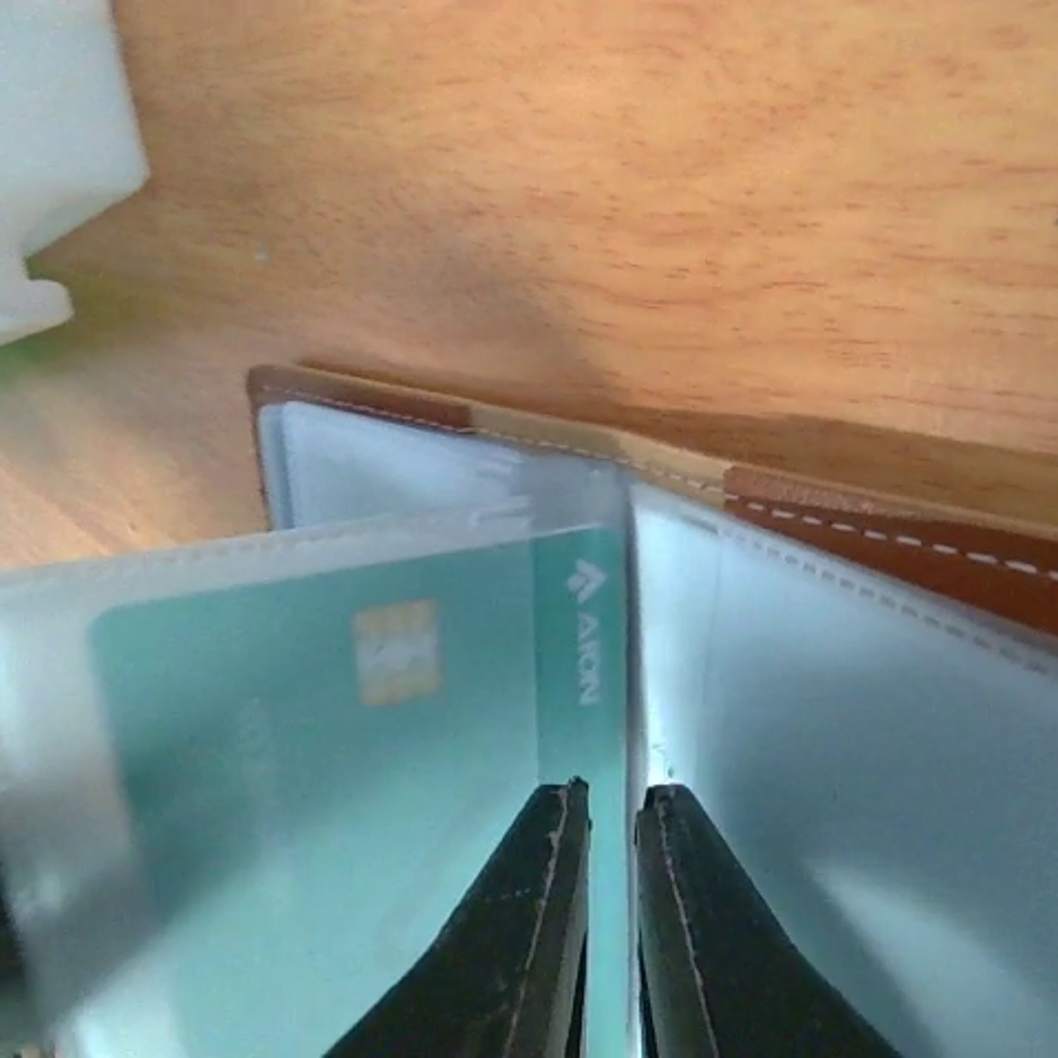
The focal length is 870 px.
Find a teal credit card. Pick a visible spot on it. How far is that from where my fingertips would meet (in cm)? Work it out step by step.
Where the fingertips would meet: at (612, 829), depth ≈ 9.5 cm
Teal credit card: at (336, 739), depth ≈ 8.7 cm
Forward = object depth − fingertip depth = 8.7 − 9.5 = -0.8 cm
Right of the fingertips ≈ -2.8 cm
Down from the fingertips ≈ -1.2 cm
Straight-line distance = √(forward² + right² + down²) = √((-0.8)² + (-2.8)² + (-1.2)²) = 3.1 cm
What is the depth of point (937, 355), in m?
0.073
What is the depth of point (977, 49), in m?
0.065
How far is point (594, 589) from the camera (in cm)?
9.8
